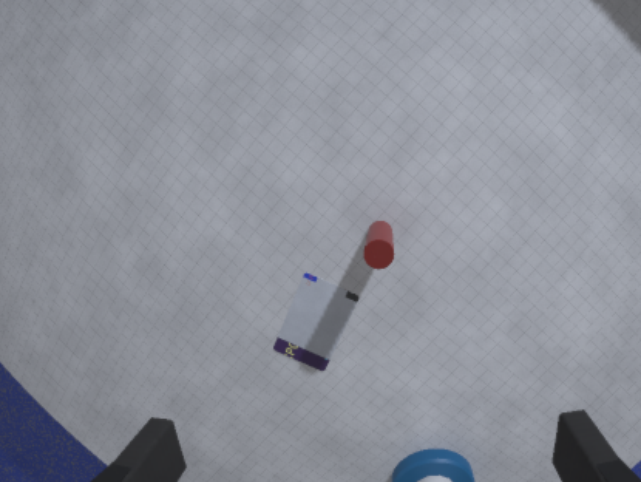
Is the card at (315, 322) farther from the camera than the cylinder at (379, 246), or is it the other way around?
The card.
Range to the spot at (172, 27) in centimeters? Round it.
38cm.
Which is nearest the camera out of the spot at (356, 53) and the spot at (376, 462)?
The spot at (356, 53).
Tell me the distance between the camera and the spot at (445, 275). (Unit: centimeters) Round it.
39cm.
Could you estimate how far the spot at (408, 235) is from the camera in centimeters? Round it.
39cm.
